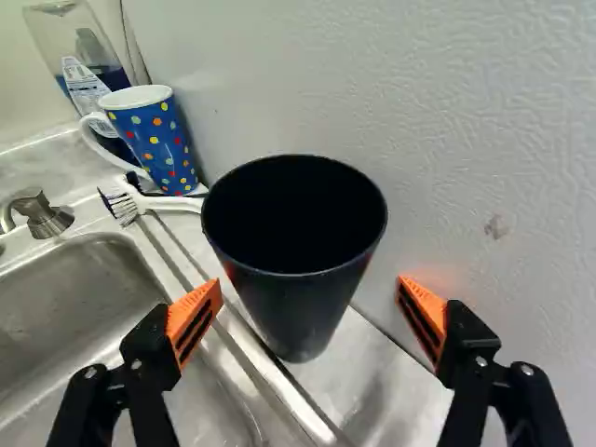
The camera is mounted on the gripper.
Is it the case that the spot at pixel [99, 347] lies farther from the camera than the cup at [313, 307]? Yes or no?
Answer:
Yes.
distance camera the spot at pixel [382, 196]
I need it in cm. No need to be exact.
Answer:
11 centimeters.
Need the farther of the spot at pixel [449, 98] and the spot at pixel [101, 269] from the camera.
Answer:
The spot at pixel [101, 269].
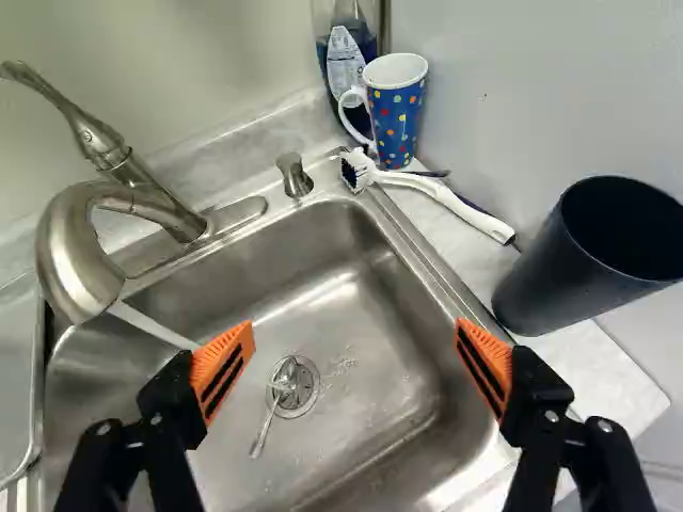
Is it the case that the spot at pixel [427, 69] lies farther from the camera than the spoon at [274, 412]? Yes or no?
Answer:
No.
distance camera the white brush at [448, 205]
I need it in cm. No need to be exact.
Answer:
38 centimeters.
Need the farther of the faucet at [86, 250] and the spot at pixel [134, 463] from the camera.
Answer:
The faucet at [86, 250].
